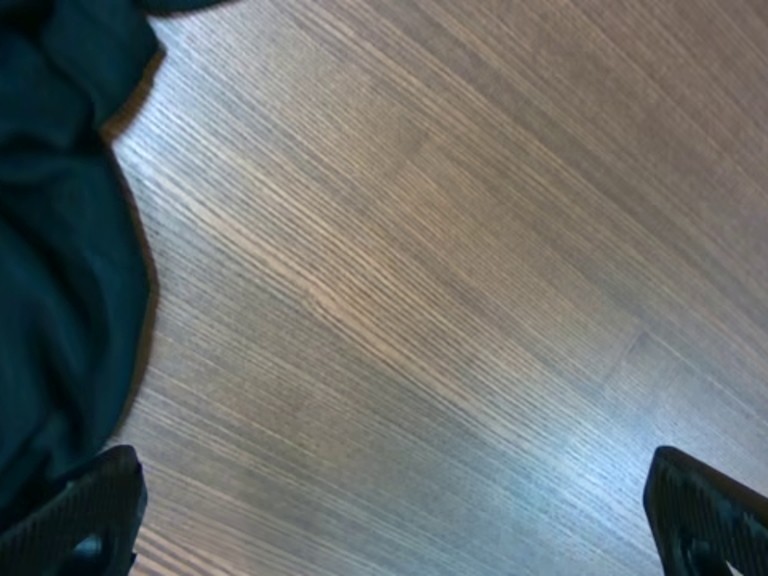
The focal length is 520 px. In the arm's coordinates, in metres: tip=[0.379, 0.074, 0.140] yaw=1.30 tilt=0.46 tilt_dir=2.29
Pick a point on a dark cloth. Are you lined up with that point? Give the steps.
Dark cloth: at (20, 290)
Where the gripper would land: (310, 336)
Gap right in the picture: about -0.111 m
Gap up in the picture: about 0.023 m
Picture right, in the arm's axes = (cos(yaw), sin(yaw)) = (cos(1.30), sin(1.30)) = (0.267, 0.964)
Picture up, in the arm's axes = (-sin(yaw), cos(yaw)) = (-0.964, 0.267)
Move = gap right * picture right + gap up * picture up = -0.111 * (0.267, 0.964) + 0.023 * (-0.964, 0.267) = (-0.052, -0.101) m
New position = tip + move = (0.379, 0.074) + (-0.052, -0.101) = (0.327, -0.027) m
Length of the move = sqrt((-0.052)^2 + (-0.101)^2) = 0.114 m
Lined up (within 0.02 m)? 0.114 >= 0.02, so no
